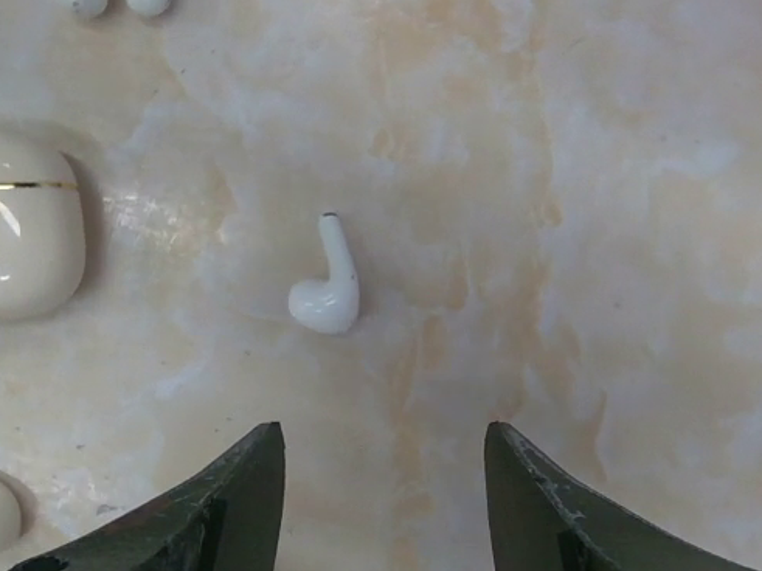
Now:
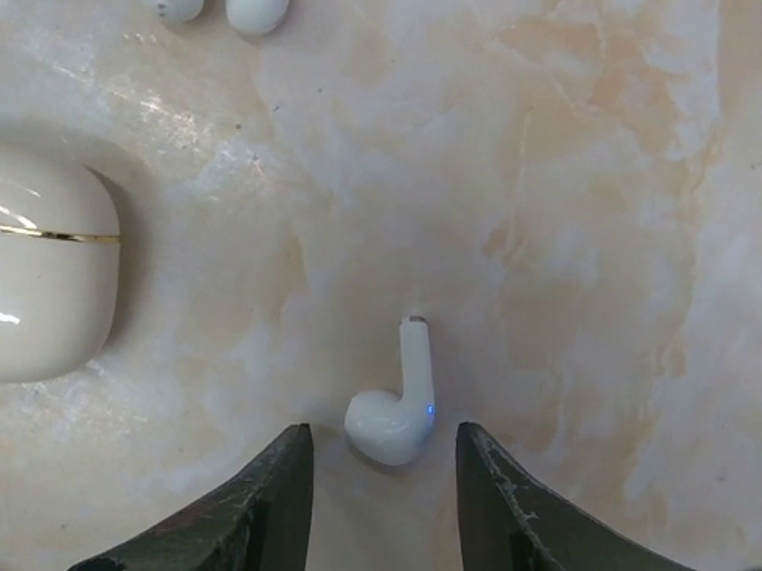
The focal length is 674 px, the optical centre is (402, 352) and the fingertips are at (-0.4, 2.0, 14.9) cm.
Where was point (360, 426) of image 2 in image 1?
[302, 309]
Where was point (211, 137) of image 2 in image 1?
[136, 104]
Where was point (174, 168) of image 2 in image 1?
[111, 133]
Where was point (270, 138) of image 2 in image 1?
[182, 96]
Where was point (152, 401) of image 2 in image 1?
[132, 327]
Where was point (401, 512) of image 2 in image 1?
[355, 379]
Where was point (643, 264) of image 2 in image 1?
[504, 140]
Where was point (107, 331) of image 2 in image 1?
[82, 270]
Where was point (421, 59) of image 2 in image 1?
[287, 11]
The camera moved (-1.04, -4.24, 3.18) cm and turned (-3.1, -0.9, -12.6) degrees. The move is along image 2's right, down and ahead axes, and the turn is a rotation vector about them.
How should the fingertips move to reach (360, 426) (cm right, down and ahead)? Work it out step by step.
Match in image 1: (302, 309)
Lens distortion: small
With the camera's turn undone = (302, 309) rotated by (3.1, 0.9, 12.6) degrees = (328, 253)
Disparity in y = 253 - 426 = -173 px
Pixels from centre = 253 - 352 = -99 px
Depth = (focal length · move down - pixels from centre · move ahead) / disparity = (674 · (-4.24) - (-99) · 3.18) / (-173) = (-2857.76 - (-314.82)) / (-173) = -2542.94 / (-173) = 14.7 cm
Right of the camera = (x - centre x) · depth / focal length = (360 - 402) · 14.7 / 674 = -0.9 cm
Down from the camera = (y - centre y) · depth / focal length = (426 - 352) · 14.7 / 674 = 1.6 cm
Offset = (right, down, depth) - fingertips = (-0.9, 1.6, 14.7) - (-0.4, 2.0, 14.9) = (-0.5, -0.4, -0.2) cm
Between the fingers? yes
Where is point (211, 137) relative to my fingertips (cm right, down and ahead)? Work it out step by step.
Match in image 1: (136, 104)
Lens distortion: small
With the camera's turn undone = (136, 104) rotated by (3.1, 0.9, 12.6) degrees = (207, 11)
Disparity in y = 11 - 137 = -126 px
Pixels from centre = 11 - 352 = -341 px
Depth = (focal length · move down - pixels from centre · move ahead) / disparity = (674 · (-4.24) - (-341) · 3.18) / (-126) = (-2857.76 - (-1084.38)) / (-126) = -1773.38 / (-126) = 14.1 cm
Right of the camera = (x - centre x) · depth / focal length = (211 - 402) · 14.1 / 674 = -4.0 cm
Down from the camera = (y - centre y) · depth / focal length = (137 - 352) · 14.1 / 674 = -4.5 cm
Offset = (right, down, depth) - fingertips = (-4.0, -4.5, 14.1) - (-0.4, 2.0, 14.9) = (-3.6, -6.5, -0.8) cm
Between the fingers? no
